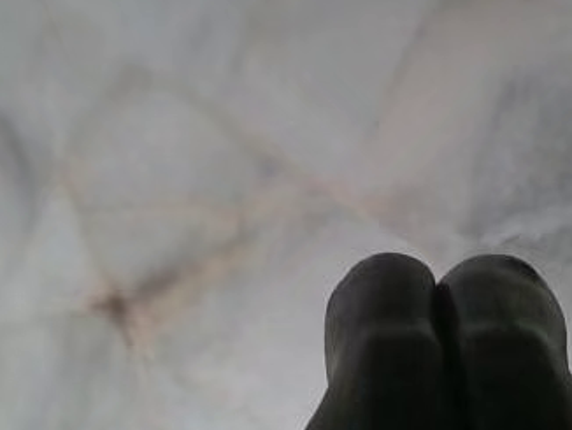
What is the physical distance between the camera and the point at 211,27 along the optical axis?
27.58 inches

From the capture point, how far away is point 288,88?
0.678 meters

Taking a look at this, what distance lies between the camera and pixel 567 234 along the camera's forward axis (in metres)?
0.604

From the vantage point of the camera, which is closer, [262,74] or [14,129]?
[262,74]

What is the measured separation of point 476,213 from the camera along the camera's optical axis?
0.627 m

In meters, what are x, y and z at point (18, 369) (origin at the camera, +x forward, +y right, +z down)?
(0.786, -0.273, 0.161)

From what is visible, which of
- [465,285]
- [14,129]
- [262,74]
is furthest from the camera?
[14,129]

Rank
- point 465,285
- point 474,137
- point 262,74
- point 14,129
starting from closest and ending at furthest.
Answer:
point 465,285
point 474,137
point 262,74
point 14,129

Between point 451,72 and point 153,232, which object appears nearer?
point 451,72

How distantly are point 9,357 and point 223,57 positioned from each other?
38.2 cm

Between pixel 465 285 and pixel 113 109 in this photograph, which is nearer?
pixel 465 285

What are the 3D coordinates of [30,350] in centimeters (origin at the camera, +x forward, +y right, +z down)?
(77.9, -25.8, 13.9)

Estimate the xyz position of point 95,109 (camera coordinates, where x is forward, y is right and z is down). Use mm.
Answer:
(741, -180, -100)

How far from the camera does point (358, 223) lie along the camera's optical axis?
660 millimetres

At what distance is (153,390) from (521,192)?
40.1 centimetres

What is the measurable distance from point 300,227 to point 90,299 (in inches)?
9.07

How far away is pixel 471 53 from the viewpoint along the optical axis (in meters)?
0.627

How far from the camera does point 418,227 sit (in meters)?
0.643

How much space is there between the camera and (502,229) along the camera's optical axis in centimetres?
62.1

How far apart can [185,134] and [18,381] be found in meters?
0.317

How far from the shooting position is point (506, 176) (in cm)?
61.9

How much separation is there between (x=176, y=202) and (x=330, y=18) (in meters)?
0.224

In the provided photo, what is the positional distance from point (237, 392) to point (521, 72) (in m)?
0.393
